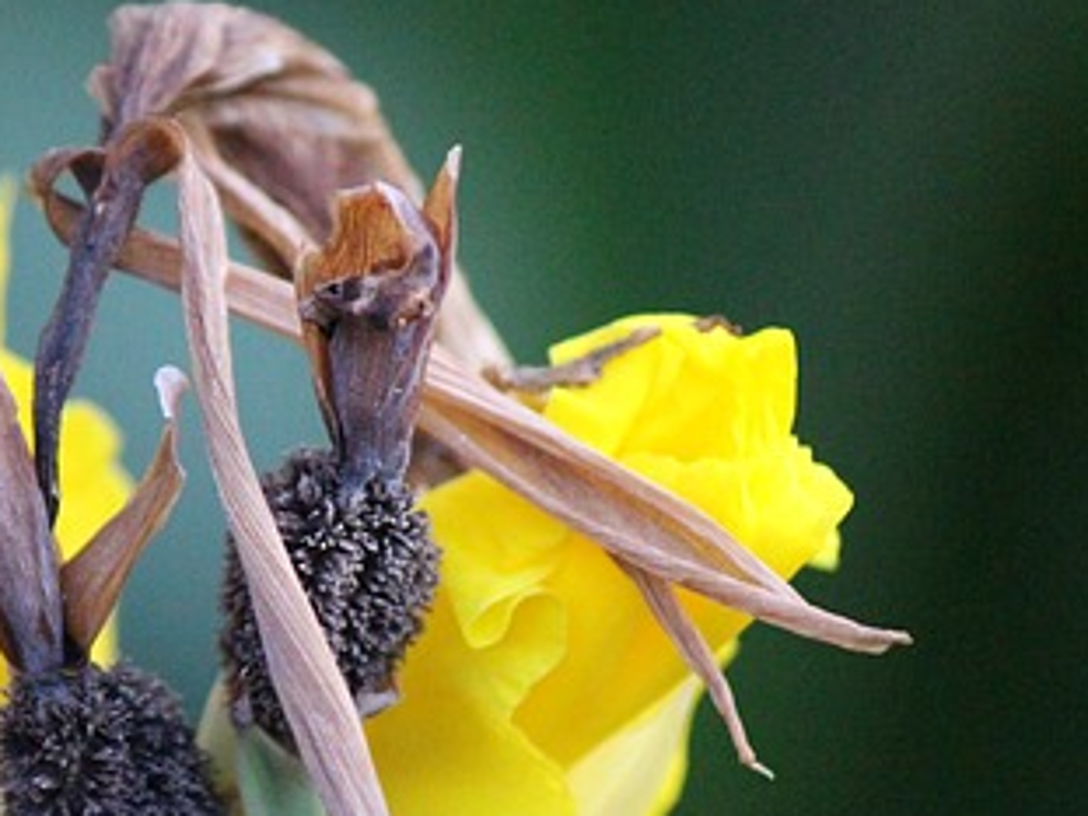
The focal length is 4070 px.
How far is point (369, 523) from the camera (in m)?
0.25
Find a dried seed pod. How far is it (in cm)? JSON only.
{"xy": [92, 723], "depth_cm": 25.5}
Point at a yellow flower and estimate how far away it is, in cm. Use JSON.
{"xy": [578, 653], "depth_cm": 27.2}
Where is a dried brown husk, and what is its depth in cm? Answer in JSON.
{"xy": [299, 628], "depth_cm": 24.7}
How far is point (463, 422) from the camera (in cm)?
26.2
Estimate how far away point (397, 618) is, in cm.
25.4
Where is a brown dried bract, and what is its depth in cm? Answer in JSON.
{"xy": [271, 134], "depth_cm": 28.0}
